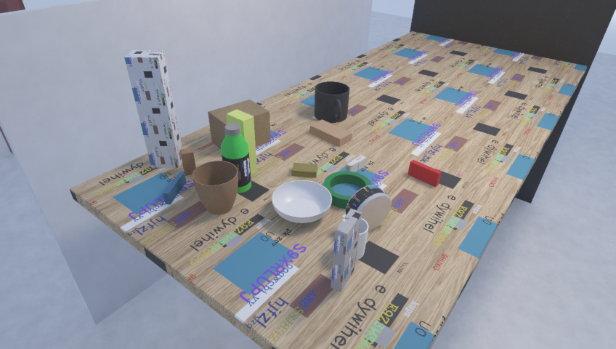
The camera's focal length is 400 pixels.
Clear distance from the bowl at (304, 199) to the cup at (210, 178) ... 69 mm
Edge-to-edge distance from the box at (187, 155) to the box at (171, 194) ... 22 mm
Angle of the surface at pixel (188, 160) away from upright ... 0 deg
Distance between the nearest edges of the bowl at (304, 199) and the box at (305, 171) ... 66 mm
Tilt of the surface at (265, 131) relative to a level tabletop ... 90 deg
